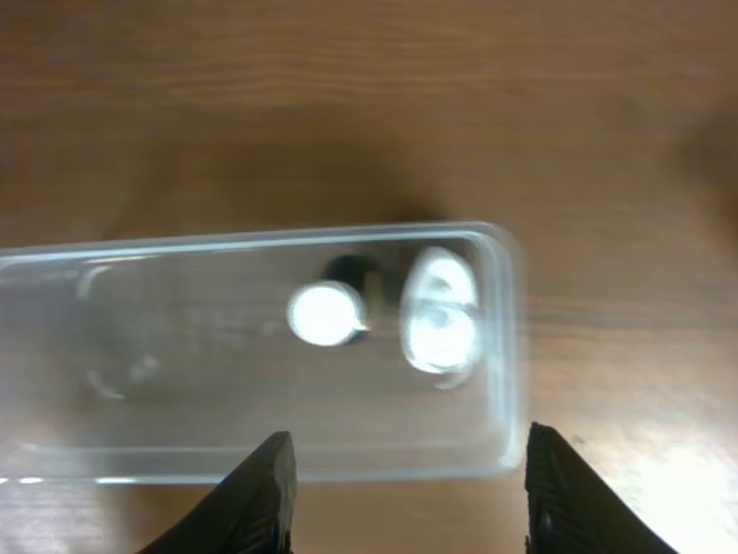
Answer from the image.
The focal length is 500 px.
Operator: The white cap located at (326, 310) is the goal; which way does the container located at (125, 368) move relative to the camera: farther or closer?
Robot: Closer.
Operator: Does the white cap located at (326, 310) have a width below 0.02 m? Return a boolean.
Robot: False
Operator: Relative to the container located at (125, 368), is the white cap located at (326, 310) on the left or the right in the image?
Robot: Right.
